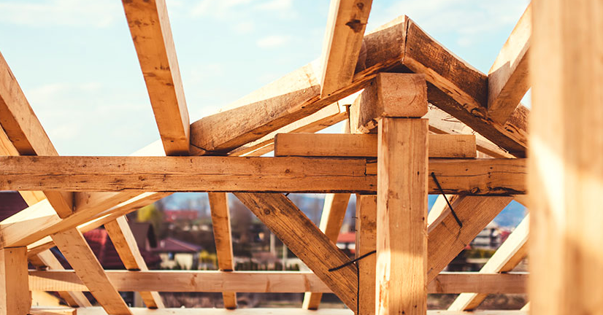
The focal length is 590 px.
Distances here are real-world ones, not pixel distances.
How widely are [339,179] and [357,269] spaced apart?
660mm

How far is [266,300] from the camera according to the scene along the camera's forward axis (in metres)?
18.8

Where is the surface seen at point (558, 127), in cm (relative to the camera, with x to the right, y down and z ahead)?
(43, -5, 102)

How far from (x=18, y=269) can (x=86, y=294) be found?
7668 millimetres

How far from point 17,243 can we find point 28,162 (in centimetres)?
112

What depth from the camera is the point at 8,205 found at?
28.2 ft

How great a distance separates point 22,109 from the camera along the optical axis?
9.45 ft

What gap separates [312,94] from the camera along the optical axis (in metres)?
2.82

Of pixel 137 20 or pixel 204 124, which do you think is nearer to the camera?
pixel 137 20

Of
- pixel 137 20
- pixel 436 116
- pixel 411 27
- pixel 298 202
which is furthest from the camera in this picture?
pixel 298 202

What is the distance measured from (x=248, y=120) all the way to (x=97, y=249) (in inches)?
313

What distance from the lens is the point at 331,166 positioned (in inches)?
129

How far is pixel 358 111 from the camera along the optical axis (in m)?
3.27

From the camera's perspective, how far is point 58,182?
3.17 meters

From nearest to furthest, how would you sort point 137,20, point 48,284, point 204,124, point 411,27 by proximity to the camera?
point 137,20, point 411,27, point 204,124, point 48,284

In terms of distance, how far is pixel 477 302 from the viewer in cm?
703

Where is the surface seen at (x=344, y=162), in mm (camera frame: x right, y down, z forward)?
(235, 27, 3283)

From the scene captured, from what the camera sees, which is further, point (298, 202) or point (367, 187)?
point (298, 202)

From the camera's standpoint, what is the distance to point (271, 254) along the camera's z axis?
23.3 meters

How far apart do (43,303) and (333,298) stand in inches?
506

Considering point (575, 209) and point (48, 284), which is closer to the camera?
point (575, 209)

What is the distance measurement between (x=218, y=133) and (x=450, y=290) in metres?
3.92

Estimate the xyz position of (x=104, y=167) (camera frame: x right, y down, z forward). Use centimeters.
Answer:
(-109, 5, 322)
